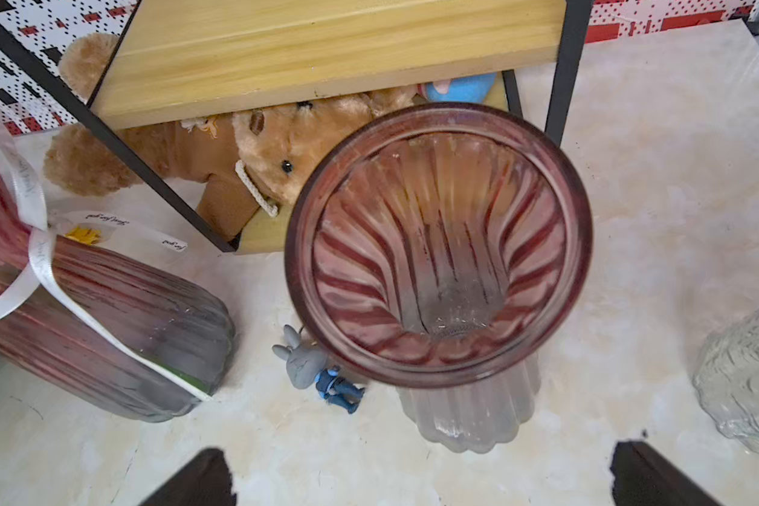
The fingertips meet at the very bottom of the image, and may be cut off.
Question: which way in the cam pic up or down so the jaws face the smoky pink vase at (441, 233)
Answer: up

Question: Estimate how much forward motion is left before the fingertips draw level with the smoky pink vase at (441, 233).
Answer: 10.3 centimetres

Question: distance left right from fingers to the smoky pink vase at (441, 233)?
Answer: 0.9 centimetres to the right

